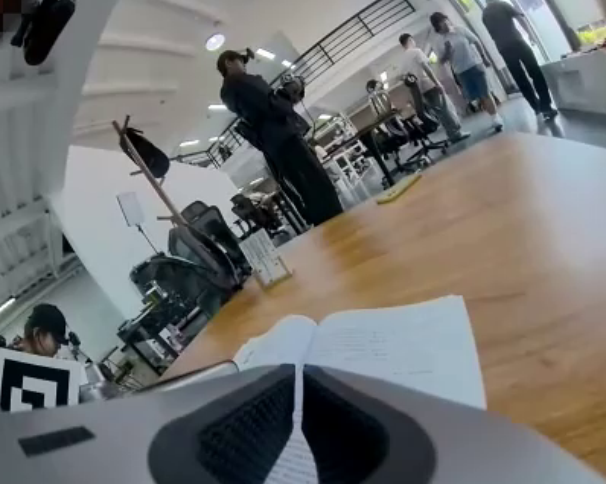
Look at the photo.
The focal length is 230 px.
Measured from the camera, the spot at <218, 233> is 101in away.
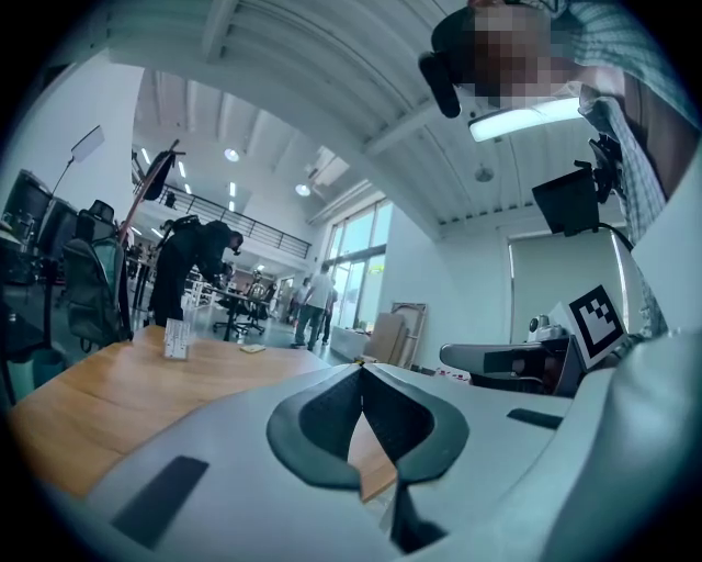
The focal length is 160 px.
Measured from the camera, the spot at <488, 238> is 86in away.
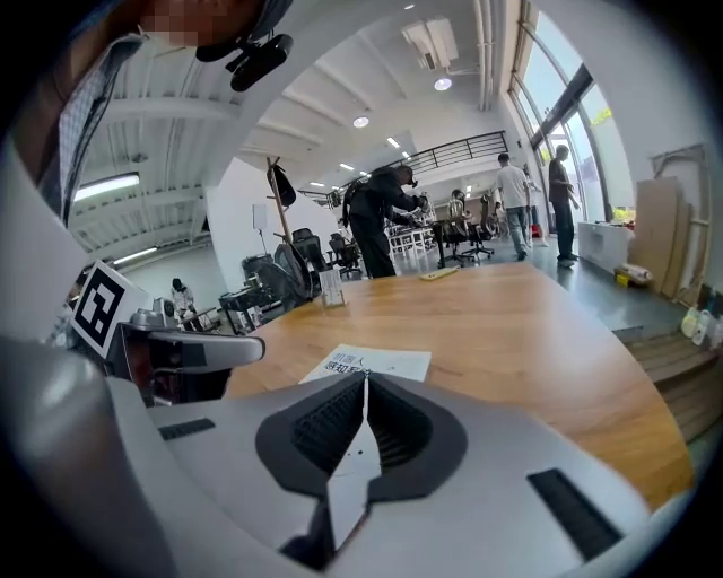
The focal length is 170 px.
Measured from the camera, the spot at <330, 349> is 14in away.
